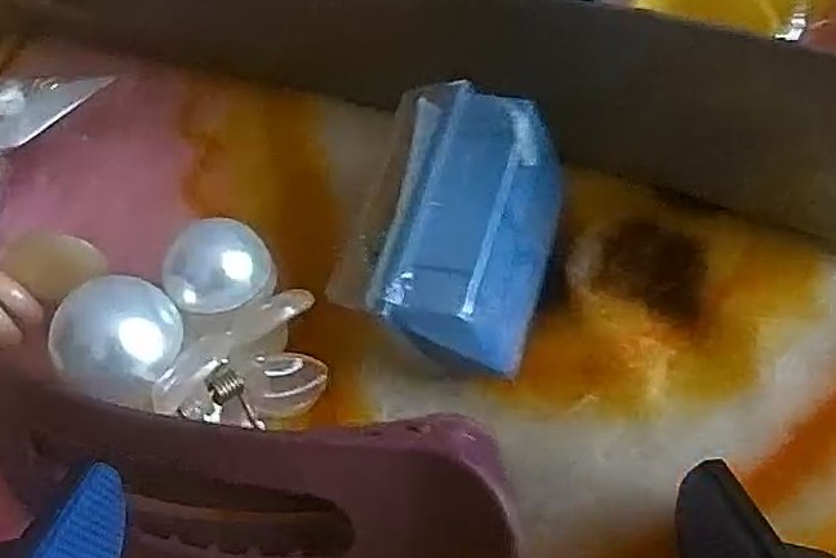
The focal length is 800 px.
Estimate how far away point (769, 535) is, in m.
0.088
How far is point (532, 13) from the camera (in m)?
0.136
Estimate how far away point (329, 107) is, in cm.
18.4
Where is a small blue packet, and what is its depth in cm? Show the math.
Pixel: (453, 237)
Endpoints: (416, 350), (493, 96)
Size in pixels = √((493 - 416)² + (350 - 96)²) = 265 px
True size ≈ 4.4 cm
Distance = focal length · true size / size in pixels = 800 · 4.4 / 265 = 13.3 cm
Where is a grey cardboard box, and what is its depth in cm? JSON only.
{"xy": [804, 137], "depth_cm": 12.5}
